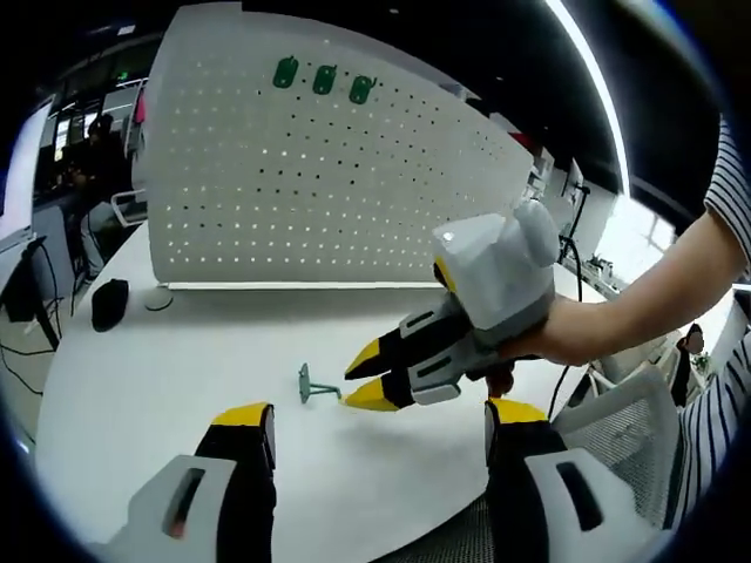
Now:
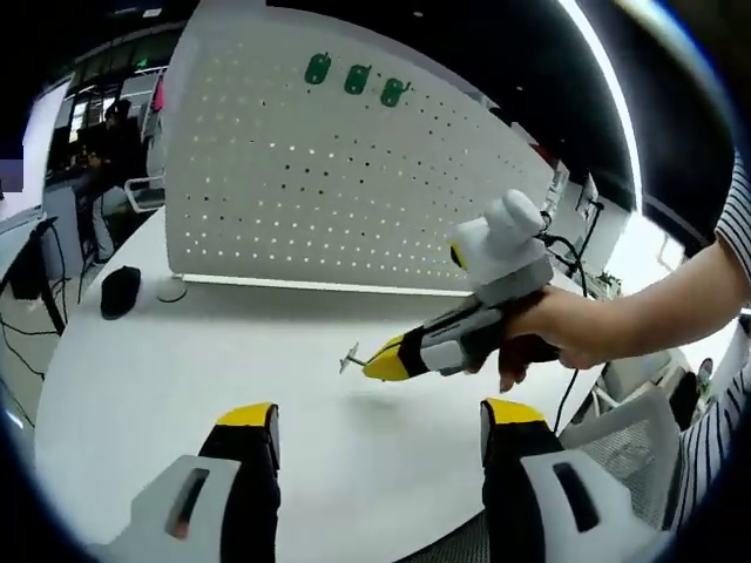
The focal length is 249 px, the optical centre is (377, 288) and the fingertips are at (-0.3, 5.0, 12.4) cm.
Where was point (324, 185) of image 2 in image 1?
[299, 186]
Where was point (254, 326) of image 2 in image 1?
[238, 330]
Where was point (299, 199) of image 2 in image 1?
[276, 202]
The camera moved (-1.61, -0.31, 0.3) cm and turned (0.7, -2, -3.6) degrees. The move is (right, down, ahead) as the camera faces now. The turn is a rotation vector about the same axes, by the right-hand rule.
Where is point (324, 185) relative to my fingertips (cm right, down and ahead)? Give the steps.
Same point in image 1: (299, 186)
Lens distortion: small
Corrected for the turn = (299, 186) rotated by (-0.7, 2, 3.6) degrees = (315, 186)
Shift in x = 315 - 324 = -9 px, too small to triangulate
Depth ≈ 30.6 cm
Right of the camera ≈ -7.0 cm
Down from the camera ≈ -13.7 cm
Offset = (right, down, depth) - fingertips = (-7.0, -13.7, 30.6) - (-0.3, 5.0, 12.4) = (-6.7, -18.7, 18.2) cm
Would closing now pinch that exact spot? no
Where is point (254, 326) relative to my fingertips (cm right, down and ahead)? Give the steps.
Same point in image 1: (238, 330)
Lens distortion: too large to triangulate
Depth ≈ 28.0 cm
Right of the camera ≈ -15.3 cm
Down from the camera ≈ 4.7 cm
Offset = (right, down, depth) - fingertips = (-15.3, 4.7, 28.0) - (-0.3, 5.0, 12.4) = (-15.0, -0.3, 15.6) cm
Would closing now pinch that exact spot? no
